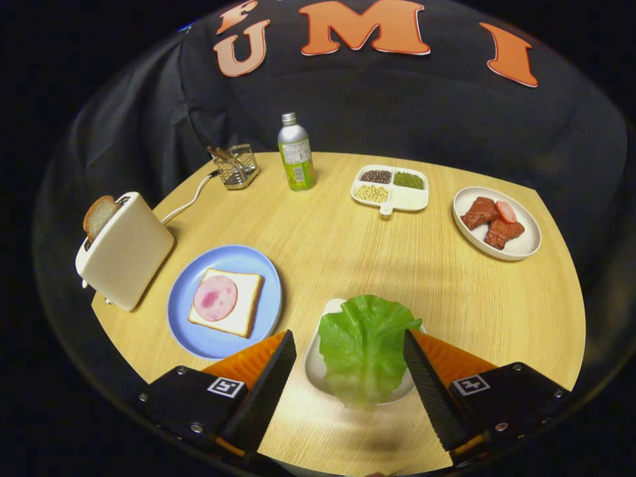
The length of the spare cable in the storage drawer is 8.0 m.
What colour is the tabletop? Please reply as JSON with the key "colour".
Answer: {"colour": "light brown"}
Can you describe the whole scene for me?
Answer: A light wooden table holds a toaster with bread in it, a plate with bread and a pink round slice, a bottle, a divided dish and a bowl of reddish-brown food. A leafy green piece sits in a dish between the two gripper fingers at the front. Behind the table hangs a dark cloth with large orange letters on it.
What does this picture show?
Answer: A robot gripper reaches over a wooden table set with a toaster, plates of food, a bottle and a piece of lettuce.
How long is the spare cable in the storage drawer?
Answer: 8.0 m
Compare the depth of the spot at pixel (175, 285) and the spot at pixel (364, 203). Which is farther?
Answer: the spot at pixel (364, 203)
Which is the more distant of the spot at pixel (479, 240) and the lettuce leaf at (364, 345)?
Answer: the spot at pixel (479, 240)
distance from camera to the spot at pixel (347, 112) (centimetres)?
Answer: about 55.9 centimetres
